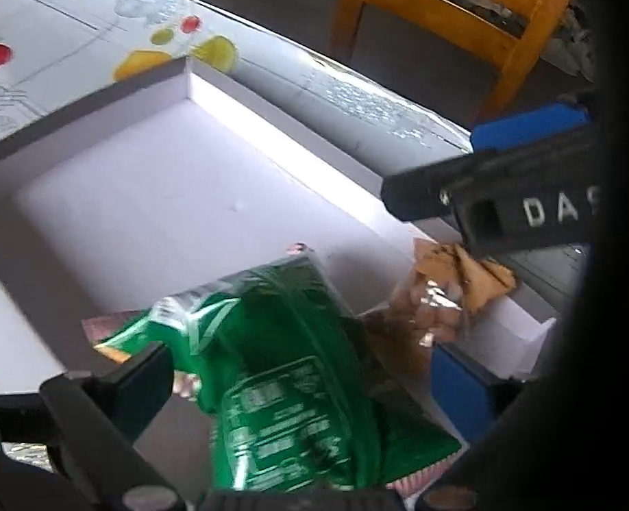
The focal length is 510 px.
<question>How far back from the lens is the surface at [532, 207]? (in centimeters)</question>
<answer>11.0 centimeters from the camera.</answer>
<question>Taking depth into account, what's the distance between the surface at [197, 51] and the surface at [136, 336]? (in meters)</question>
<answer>roughly 0.276 meters</answer>
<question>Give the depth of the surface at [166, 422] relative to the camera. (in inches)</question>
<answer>Around 8.6 inches.</answer>
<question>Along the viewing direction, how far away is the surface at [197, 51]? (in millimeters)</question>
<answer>It's about 376 millimeters away.</answer>
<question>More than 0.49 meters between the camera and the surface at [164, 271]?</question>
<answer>no</answer>
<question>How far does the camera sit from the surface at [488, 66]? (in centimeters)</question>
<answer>Roughly 197.8 centimeters from the viewpoint.</answer>
